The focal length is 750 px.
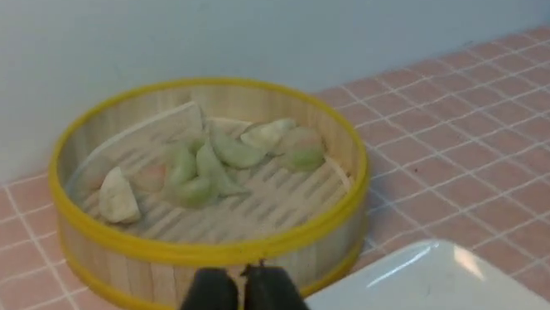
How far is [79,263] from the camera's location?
552 millimetres

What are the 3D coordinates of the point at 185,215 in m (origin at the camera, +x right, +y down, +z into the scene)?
(-0.071, 0.048, 0.589)

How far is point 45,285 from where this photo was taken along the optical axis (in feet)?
1.841

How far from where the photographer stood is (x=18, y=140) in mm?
658

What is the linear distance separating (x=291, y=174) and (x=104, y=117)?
0.572 feet

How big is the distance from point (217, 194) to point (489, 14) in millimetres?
496

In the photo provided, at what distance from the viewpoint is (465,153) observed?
73.2cm

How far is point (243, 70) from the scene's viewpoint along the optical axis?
0.763 meters

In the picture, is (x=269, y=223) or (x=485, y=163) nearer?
(x=269, y=223)

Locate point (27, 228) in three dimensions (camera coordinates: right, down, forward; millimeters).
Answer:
(-207, 62, 617)

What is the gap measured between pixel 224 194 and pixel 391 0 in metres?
0.342

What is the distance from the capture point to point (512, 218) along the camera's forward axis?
25.54 inches

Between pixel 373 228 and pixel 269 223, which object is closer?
pixel 269 223

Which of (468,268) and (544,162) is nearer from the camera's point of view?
(468,268)

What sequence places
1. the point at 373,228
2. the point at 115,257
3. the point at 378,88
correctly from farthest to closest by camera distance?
1. the point at 378,88
2. the point at 373,228
3. the point at 115,257

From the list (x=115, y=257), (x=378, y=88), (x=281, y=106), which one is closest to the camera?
(x=115, y=257)

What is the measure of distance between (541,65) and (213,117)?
0.420 meters

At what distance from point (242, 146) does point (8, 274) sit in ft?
0.717

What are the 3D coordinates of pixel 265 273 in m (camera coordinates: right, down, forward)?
(-0.001, 0.018, 0.112)

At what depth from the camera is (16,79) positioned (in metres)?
0.626

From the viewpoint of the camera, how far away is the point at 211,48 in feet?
2.382

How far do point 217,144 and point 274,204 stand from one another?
0.252 ft

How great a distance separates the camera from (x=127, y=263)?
0.513 metres
